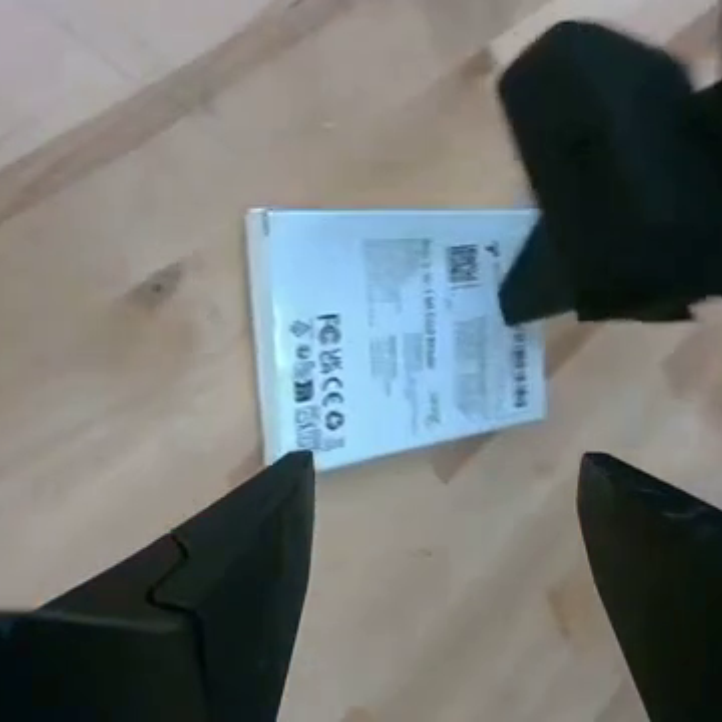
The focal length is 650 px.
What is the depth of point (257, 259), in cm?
19.8
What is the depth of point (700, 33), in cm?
31.3
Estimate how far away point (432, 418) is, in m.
0.236
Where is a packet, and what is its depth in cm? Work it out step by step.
Position in the image: (396, 329)
Edge pixels: (388, 209), (405, 449)
Apparent span = √((405 - 388)² + (449 - 209)²) = 241 px
Physical span ≈ 8.3 cm
Distance from the camera = focal length · physical span / apparent span = 650 · 8.3 / 241 = 22.4 cm
